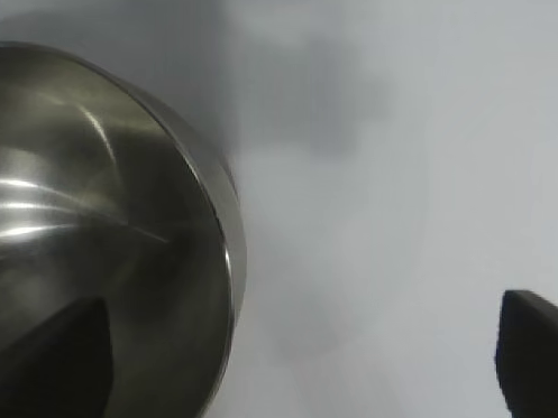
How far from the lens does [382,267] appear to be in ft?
0.952

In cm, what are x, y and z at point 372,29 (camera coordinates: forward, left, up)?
(27.6, -4.5, 8.7)

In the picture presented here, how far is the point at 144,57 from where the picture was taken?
313 millimetres

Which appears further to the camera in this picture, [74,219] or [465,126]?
[74,219]

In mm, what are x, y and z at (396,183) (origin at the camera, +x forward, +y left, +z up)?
(282, -58, 13)

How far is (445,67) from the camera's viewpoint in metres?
0.269

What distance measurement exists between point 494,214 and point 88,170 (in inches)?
8.40

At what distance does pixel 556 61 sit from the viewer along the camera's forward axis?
25.4 centimetres

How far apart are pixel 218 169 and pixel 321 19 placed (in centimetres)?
9.3

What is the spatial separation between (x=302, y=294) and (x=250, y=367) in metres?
0.052

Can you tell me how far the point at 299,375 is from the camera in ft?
1.020

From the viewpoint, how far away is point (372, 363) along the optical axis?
0.298 metres

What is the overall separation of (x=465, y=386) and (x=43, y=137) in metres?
0.249

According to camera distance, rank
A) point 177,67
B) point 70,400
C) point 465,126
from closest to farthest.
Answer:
point 70,400
point 465,126
point 177,67

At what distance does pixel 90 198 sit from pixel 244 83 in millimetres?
109

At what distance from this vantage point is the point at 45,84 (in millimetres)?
268

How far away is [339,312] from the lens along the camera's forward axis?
300mm

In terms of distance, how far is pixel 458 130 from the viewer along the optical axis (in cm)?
27.0

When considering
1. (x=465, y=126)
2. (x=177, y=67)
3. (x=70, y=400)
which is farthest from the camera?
(x=177, y=67)

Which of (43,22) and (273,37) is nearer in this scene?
(273,37)

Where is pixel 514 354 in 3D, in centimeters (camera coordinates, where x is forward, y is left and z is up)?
(11.3, -4.6, -2.9)

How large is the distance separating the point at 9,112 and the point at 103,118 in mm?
43

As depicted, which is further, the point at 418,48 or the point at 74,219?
the point at 74,219
